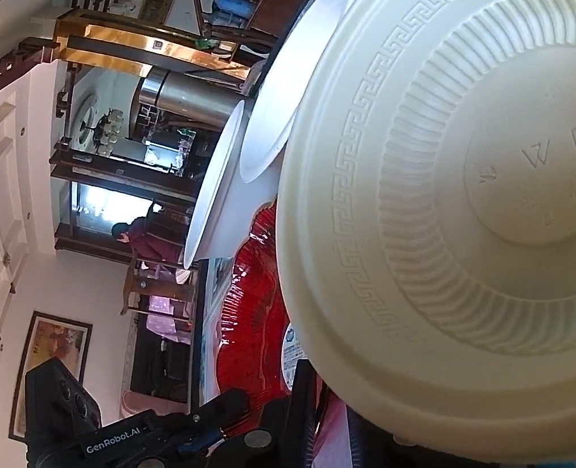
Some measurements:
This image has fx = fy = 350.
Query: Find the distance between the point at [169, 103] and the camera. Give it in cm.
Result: Roughly 50.7 centimeters.
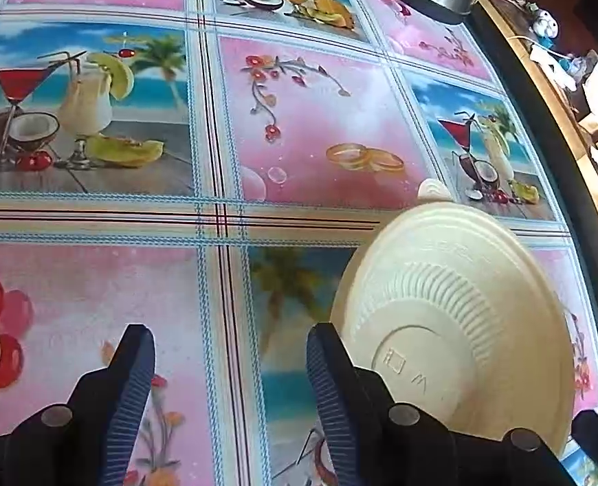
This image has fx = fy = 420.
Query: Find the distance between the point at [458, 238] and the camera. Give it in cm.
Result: Roughly 19.1 centimeters.
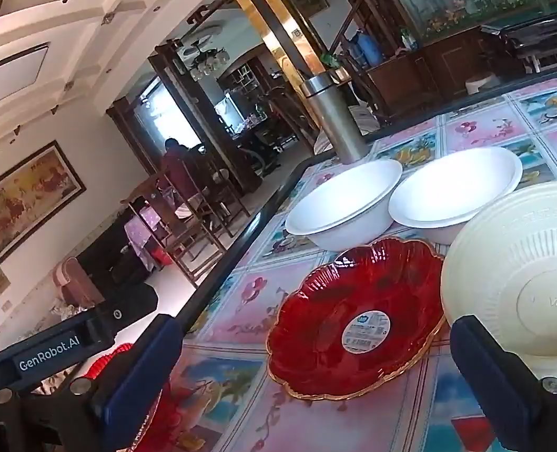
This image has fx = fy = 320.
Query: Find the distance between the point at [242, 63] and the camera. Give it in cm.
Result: Roughly 550.9 centimeters.
